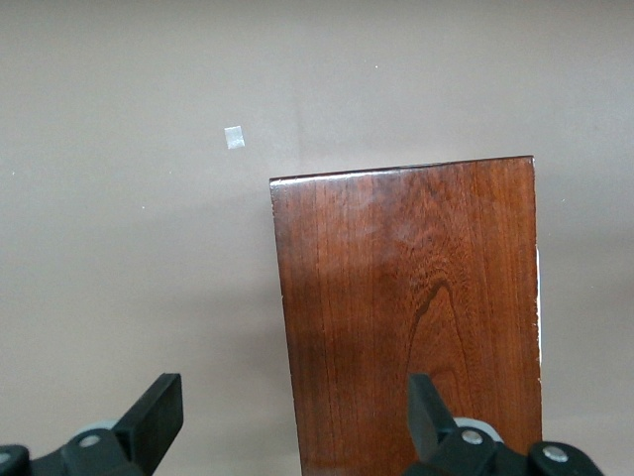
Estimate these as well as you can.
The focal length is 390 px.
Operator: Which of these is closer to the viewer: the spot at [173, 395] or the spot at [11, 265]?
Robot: the spot at [173, 395]
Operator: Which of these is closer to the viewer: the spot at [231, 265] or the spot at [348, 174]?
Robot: the spot at [348, 174]
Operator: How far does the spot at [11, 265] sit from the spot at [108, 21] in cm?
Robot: 37.4 centimetres
